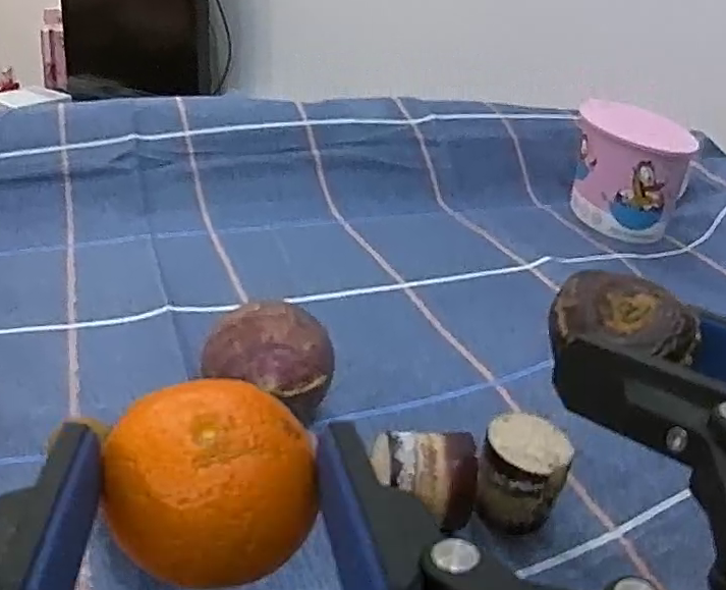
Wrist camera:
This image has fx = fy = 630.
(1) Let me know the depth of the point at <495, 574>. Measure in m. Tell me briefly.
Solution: About 0.076 metres.
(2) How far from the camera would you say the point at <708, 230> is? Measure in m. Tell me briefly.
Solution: Somewhere near 0.463 metres.
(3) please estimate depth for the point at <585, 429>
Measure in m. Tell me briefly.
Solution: It's 0.255 metres away.
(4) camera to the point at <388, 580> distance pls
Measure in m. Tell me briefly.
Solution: 0.075 metres, roughly.
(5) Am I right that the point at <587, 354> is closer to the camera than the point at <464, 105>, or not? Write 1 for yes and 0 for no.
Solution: 1
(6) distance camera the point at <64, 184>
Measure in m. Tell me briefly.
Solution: The camera is 0.378 metres from the point at <64, 184>.
